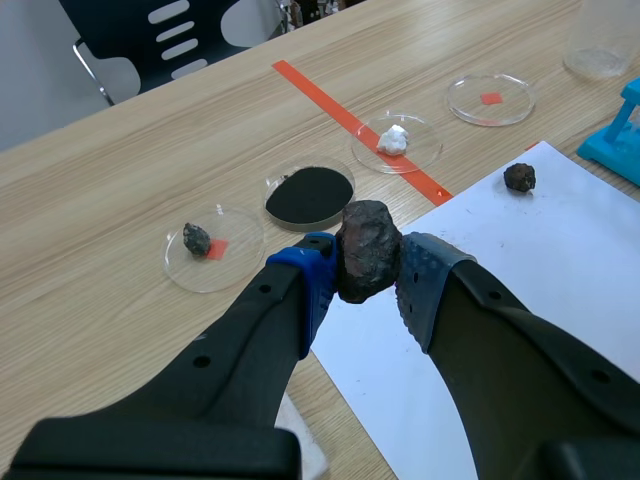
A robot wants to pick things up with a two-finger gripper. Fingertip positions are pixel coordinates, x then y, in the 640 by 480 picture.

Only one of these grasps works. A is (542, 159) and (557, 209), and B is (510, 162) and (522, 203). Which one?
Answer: B

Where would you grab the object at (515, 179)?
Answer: [[489, 174], [545, 190]]

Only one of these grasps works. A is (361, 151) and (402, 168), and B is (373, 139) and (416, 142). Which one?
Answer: B

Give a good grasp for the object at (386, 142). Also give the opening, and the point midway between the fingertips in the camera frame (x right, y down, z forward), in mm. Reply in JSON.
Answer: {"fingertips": [[376, 136], [416, 152]], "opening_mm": 47, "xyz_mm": [73, -105, 399]}

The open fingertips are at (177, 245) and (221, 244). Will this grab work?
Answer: Yes

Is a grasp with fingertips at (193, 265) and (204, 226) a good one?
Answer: Yes

